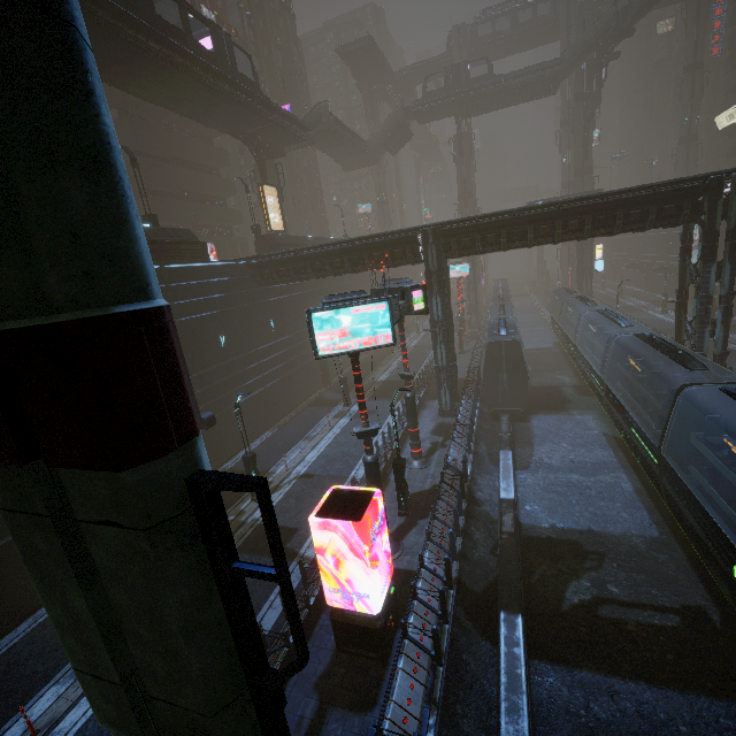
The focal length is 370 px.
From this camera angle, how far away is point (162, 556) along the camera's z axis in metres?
2.90

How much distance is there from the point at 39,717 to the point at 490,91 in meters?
62.2

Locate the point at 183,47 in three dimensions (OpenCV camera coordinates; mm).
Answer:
(-10713, -18589, 21359)

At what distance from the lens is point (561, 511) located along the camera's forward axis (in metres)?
16.1

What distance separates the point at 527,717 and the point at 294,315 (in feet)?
91.7

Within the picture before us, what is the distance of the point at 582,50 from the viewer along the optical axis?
42.5 m

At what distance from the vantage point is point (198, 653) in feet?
10.4

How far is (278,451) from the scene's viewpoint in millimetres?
23312

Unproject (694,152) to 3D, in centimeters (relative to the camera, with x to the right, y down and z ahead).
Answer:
(4767, -3153, 5381)

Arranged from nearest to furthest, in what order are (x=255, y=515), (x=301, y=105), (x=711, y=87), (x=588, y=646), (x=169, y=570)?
(x=169, y=570) < (x=588, y=646) < (x=255, y=515) < (x=301, y=105) < (x=711, y=87)

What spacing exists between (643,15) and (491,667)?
65.9 m

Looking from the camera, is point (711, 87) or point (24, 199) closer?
point (24, 199)

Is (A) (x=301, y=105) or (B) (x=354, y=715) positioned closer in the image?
(B) (x=354, y=715)

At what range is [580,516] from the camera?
15.6 m

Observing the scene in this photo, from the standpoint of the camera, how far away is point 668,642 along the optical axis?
10.5 m

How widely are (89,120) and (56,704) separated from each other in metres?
15.0

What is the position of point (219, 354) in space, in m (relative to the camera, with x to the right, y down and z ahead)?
(-9.26, -0.82, 22.89)

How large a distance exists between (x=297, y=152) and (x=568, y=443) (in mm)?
51597

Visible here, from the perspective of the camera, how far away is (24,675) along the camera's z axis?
11109mm

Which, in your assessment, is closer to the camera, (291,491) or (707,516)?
(707,516)

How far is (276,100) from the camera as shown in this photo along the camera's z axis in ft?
160

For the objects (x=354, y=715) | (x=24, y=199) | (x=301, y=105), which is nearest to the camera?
(x=24, y=199)

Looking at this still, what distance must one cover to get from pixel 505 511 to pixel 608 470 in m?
6.87
